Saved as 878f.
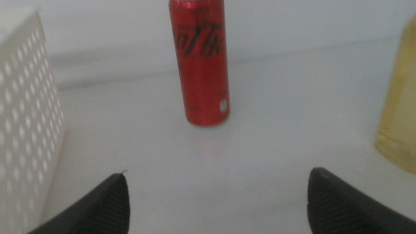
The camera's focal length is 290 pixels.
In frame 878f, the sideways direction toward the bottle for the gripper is right.
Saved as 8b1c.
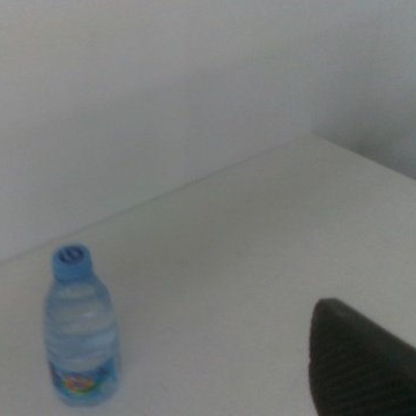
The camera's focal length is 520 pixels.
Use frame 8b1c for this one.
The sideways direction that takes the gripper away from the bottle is right.
